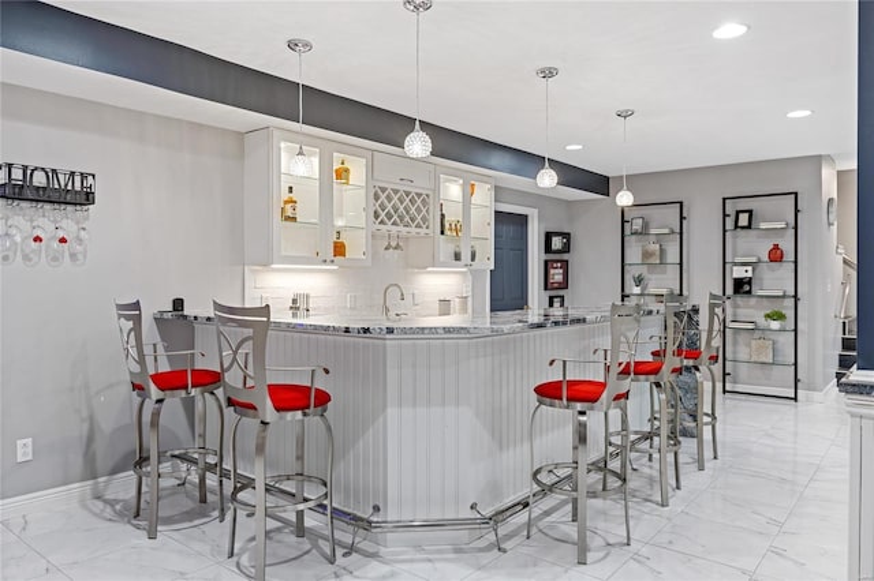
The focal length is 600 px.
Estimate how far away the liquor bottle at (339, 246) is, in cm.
473.4
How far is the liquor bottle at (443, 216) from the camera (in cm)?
567.6
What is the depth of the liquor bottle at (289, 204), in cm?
437.9
